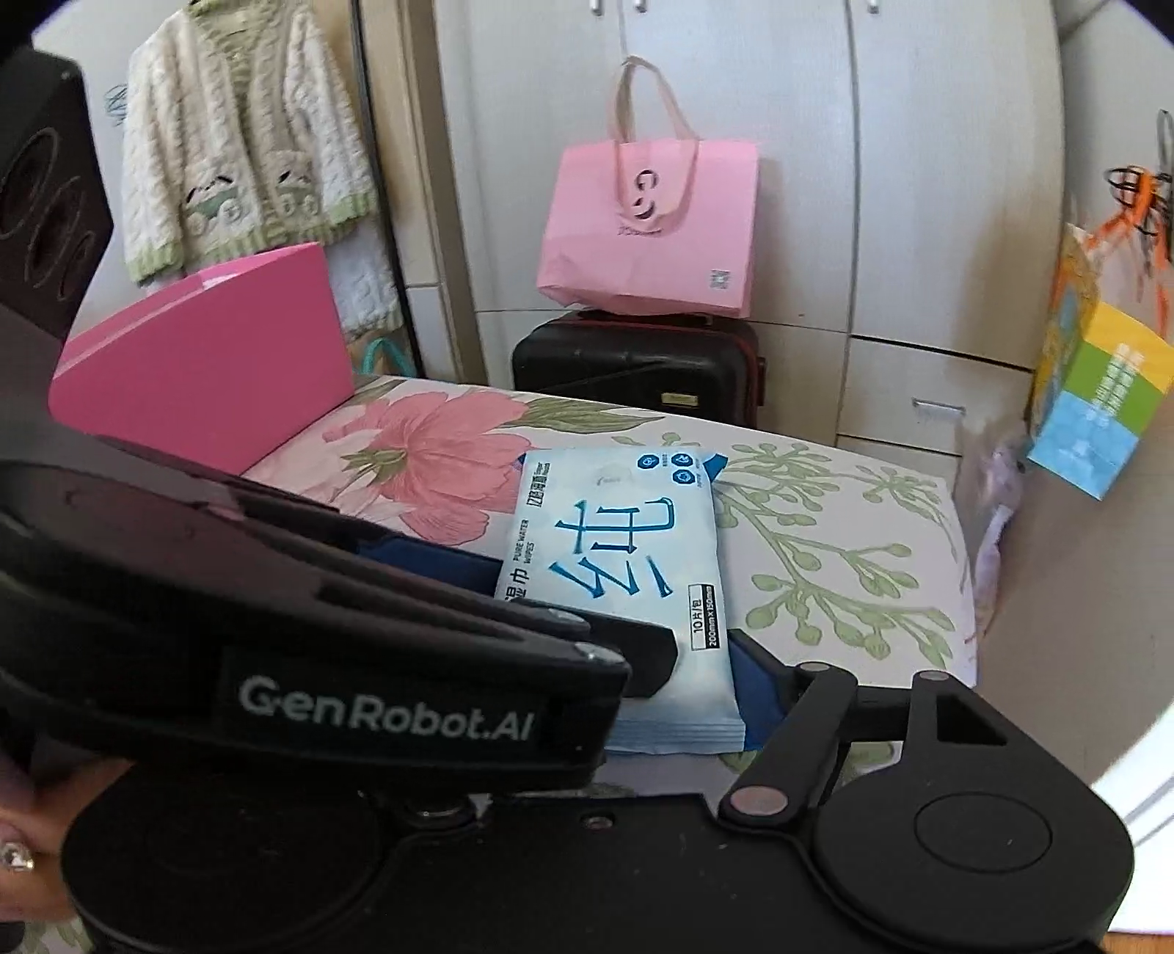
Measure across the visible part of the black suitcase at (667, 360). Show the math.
True size: about 35.8 cm
Edge pixels: (526, 337), (764, 376)
Size in pixels = sqrt((764 - 526)^2 + (376 - 337)^2) = 241 px
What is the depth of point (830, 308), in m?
0.762
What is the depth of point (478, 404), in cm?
30.8
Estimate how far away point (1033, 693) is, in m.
0.506
